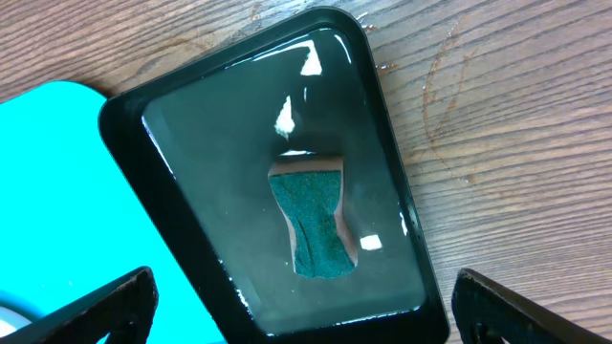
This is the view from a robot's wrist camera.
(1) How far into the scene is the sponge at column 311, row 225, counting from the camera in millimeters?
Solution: ~233 mm
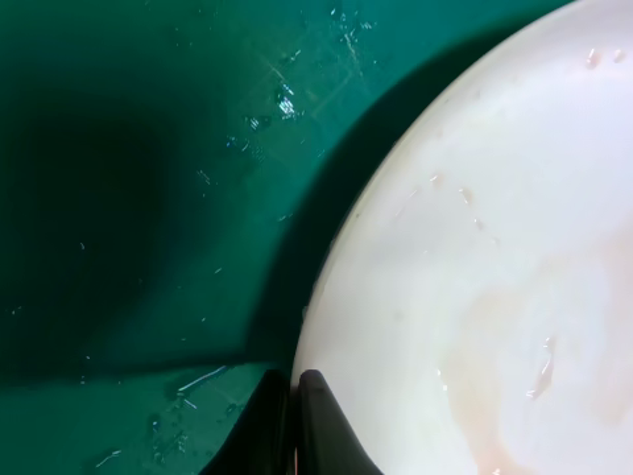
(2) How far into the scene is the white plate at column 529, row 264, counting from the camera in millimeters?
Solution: ~119 mm
